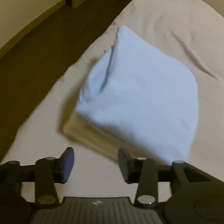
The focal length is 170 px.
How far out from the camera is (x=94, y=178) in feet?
0.985

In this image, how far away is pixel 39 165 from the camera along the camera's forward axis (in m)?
0.090

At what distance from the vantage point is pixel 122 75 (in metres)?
0.296

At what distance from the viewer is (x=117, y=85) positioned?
28.6 centimetres

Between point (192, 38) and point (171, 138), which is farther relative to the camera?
point (192, 38)

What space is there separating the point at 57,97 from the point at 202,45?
593mm

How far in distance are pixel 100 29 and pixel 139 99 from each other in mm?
1351

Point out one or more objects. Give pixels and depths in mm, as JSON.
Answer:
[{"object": "folded light blue garment", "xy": [141, 101], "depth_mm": 298}, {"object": "folded cream garment", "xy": [84, 136], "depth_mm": 323}, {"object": "bed", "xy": [202, 39], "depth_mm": 606}]

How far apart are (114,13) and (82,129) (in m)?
1.662

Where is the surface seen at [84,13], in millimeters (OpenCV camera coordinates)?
(-268, -1001, 1503)

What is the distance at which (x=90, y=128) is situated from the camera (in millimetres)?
315

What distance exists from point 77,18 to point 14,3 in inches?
25.83

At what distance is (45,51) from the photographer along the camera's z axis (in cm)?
121.6

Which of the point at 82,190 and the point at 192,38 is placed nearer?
the point at 82,190

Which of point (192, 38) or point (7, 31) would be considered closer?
point (192, 38)

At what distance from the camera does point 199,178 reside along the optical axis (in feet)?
0.261

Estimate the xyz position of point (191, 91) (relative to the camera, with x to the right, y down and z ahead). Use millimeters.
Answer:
(191, -49, 379)

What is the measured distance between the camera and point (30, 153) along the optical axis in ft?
0.931
